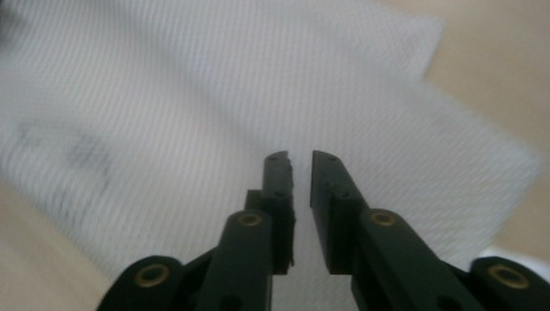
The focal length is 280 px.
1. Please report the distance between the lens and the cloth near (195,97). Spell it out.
seven inches
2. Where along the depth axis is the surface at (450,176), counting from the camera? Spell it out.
six inches
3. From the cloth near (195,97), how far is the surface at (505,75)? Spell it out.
seven inches
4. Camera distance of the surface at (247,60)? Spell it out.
seven inches
